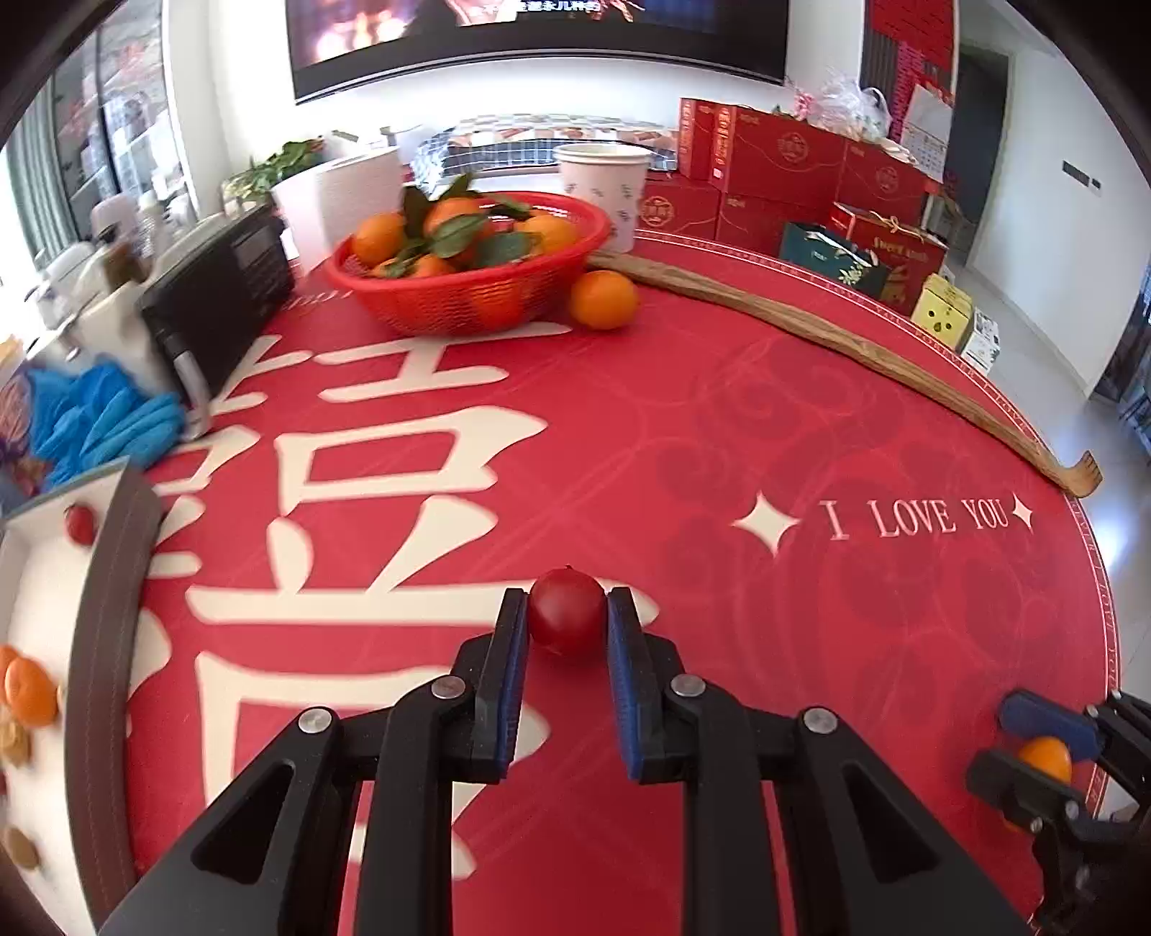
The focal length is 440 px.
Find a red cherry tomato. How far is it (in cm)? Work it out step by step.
Position in the image: (565, 599)
Opposite edges: (563, 656), (571, 567)
Span in pixels = √((571 - 563)² + (656 - 567)²) = 89 px
True span ≈ 2.2 cm
Distance from the camera = focal length · true span / span in pixels = 440 · 2.2 / 89 = 10.9 cm
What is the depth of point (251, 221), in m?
0.216
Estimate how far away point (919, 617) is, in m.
0.124
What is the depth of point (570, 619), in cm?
10.1
